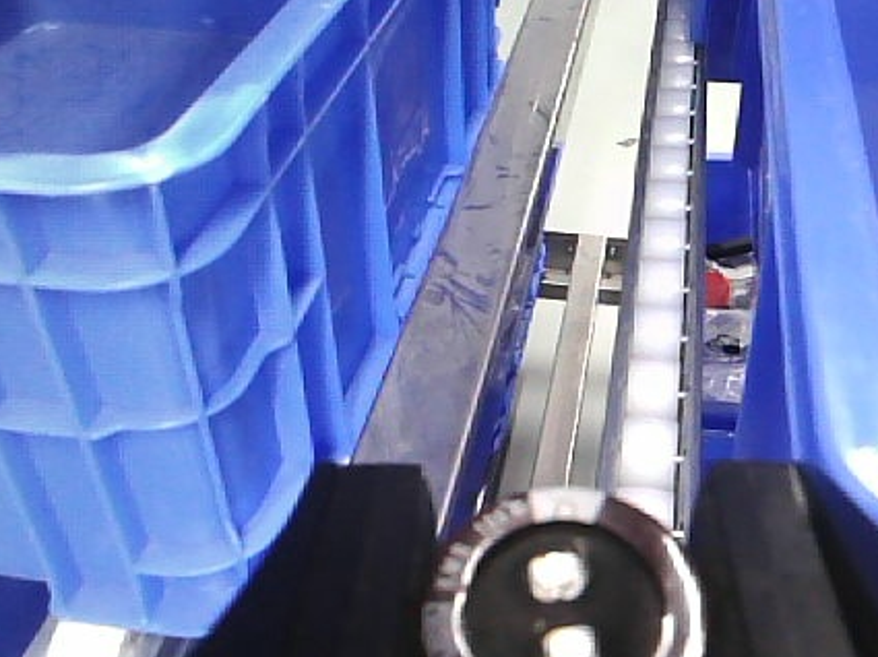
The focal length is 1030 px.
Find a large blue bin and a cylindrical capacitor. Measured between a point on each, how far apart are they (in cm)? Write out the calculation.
Large blue bin: at (201, 36), depth ≈ 64.6 cm
Cylindrical capacitor: at (565, 612), depth ≈ 9.2 cm
Gap across the image ≈ 28.3 cm
Depth gap = 64.6 − 9.2 = 55.4 cm
Straight-line distance = √(gap across the image² + depth gap²) = √(28.3² + 55.4²) = 62.2 cm
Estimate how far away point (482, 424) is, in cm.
38.5
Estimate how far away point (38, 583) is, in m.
0.36
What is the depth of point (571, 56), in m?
0.63
